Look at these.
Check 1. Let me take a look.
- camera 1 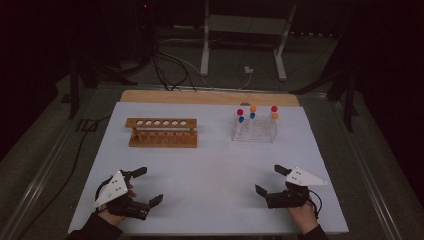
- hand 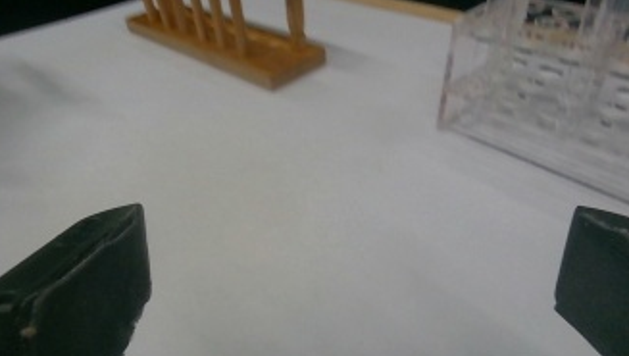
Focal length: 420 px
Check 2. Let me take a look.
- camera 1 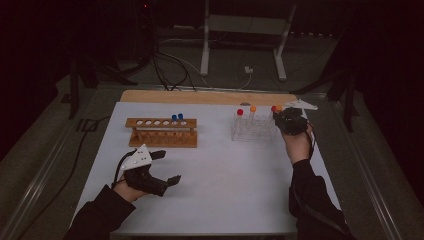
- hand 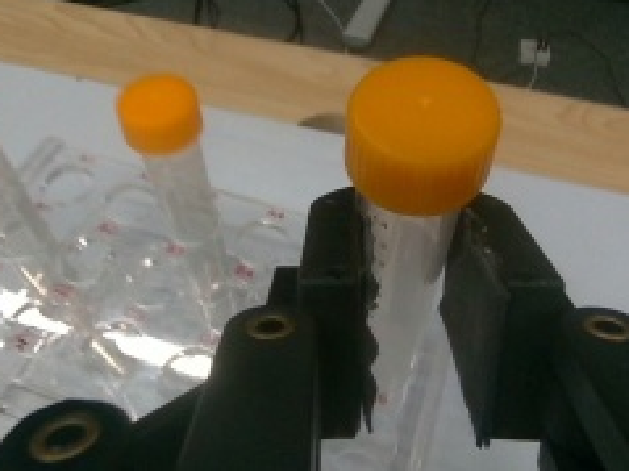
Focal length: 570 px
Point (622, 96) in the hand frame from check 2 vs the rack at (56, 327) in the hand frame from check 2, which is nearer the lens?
The rack at (56, 327) in the hand frame from check 2

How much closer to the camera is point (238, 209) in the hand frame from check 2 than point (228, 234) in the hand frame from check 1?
0.031 metres

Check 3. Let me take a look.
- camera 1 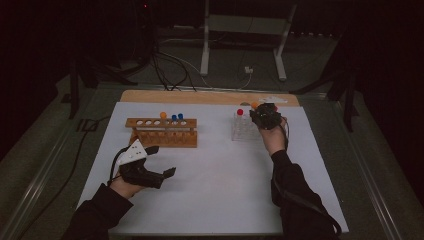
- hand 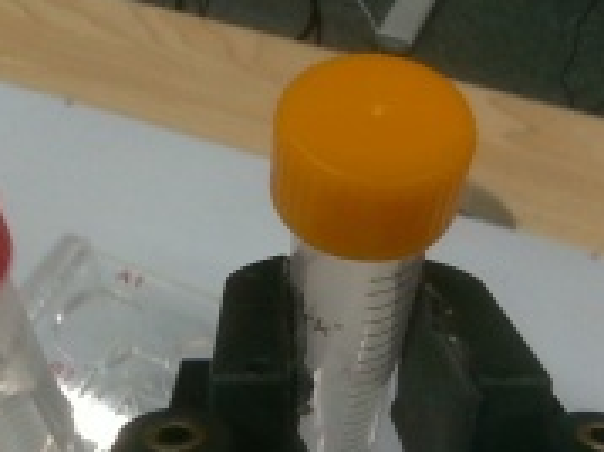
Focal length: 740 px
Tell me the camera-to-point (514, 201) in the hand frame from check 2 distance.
Approximately 0.286 metres

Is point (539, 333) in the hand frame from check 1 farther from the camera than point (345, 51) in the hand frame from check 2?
Nope

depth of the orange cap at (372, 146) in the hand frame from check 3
Approximately 0.067 metres

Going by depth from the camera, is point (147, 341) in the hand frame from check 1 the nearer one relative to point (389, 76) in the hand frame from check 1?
Yep

